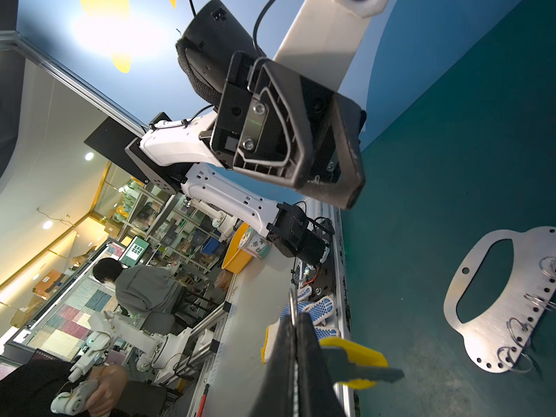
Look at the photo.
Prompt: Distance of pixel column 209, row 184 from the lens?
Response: I'd estimate 44.7cm.

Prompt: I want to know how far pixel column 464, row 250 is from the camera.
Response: That's 28.7cm.

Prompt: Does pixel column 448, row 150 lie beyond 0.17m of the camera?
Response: Yes.

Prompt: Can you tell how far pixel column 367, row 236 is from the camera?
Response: Its depth is about 45.5cm.

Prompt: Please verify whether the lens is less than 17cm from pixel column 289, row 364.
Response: Yes.

